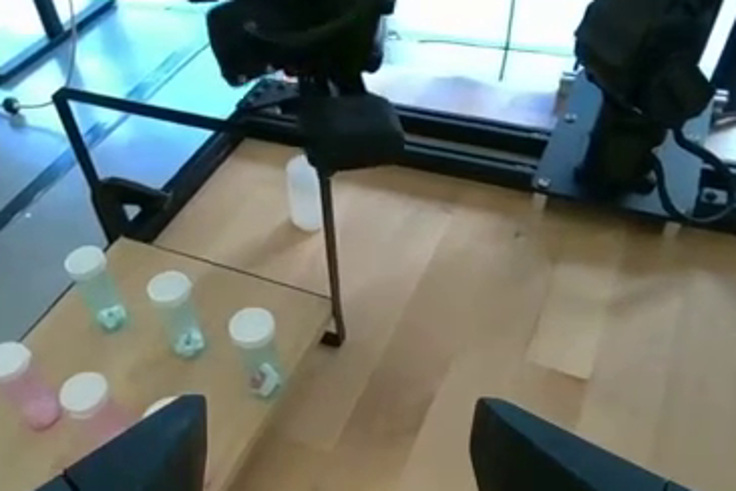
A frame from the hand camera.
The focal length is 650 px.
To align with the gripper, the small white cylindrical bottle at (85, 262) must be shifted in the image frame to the right.
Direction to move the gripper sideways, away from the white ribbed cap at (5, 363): right.
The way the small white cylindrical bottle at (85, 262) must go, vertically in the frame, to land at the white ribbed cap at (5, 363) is down.
